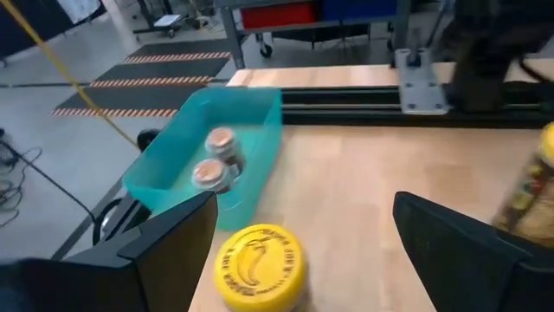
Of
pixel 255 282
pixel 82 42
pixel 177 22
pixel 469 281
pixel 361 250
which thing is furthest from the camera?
pixel 82 42

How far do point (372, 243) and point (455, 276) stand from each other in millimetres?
189

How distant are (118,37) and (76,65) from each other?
2.874 ft

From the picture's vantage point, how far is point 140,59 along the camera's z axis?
323.9 cm

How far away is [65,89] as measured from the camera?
2947mm

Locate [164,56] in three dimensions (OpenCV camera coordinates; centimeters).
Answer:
(-129.3, -115.2, 315.9)

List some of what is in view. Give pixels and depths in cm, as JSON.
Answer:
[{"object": "yellow-lidded jar", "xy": [259, 265], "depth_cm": 14.0}]

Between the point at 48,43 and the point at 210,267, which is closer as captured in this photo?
the point at 210,267

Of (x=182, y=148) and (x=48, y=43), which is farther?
(x=48, y=43)

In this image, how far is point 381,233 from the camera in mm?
259

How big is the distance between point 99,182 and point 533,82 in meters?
1.996

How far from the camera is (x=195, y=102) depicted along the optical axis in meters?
0.384

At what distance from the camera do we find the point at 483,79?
0.310m

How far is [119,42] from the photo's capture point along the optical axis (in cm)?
385.2

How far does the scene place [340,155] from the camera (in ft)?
1.130

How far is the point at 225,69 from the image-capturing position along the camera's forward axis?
2.634 meters

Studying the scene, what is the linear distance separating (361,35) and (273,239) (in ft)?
9.407

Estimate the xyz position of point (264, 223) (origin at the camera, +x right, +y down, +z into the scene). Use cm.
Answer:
(-1.5, 6.7, 29.0)
